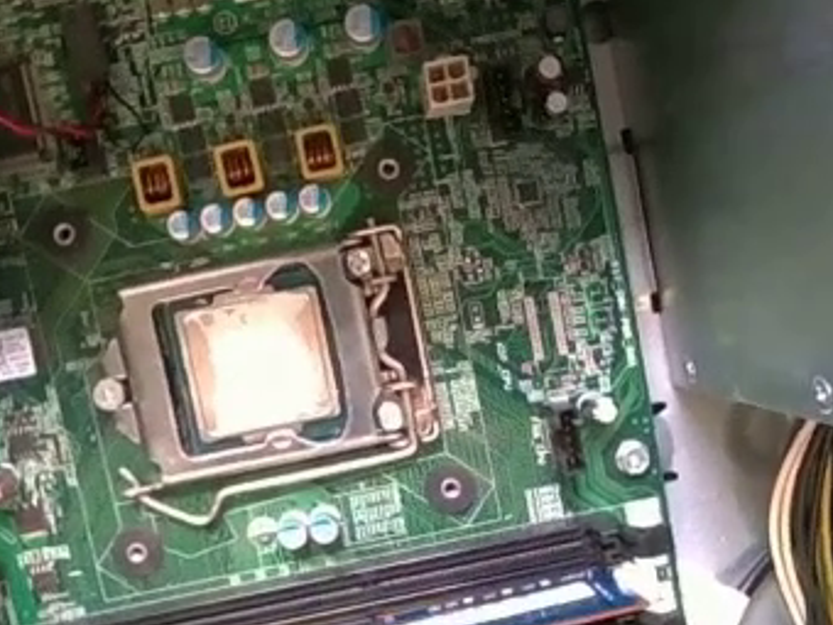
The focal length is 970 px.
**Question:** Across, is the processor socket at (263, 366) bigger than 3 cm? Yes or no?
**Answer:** Yes

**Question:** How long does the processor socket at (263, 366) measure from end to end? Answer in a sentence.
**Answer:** That's around 7.3 cm.

